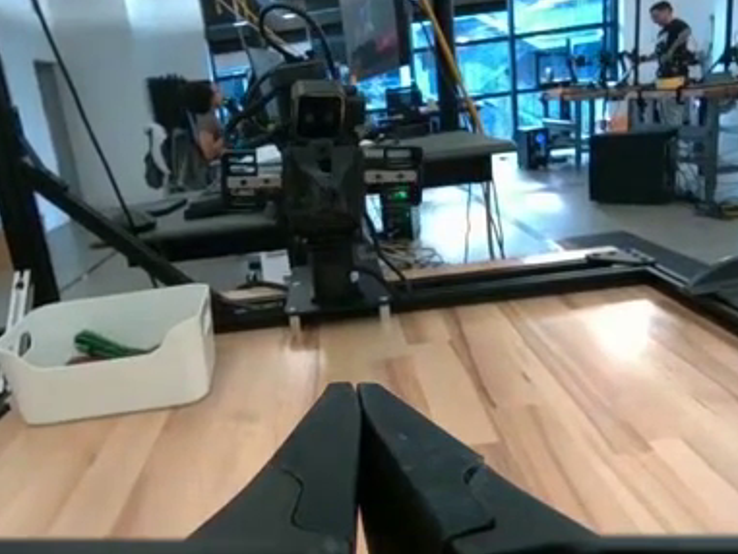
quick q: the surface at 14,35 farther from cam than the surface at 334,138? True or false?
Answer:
True.
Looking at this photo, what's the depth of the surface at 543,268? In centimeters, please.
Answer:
81.8
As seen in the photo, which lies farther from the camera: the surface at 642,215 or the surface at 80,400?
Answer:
surface at 642,215
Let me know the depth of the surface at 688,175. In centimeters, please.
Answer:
477.8
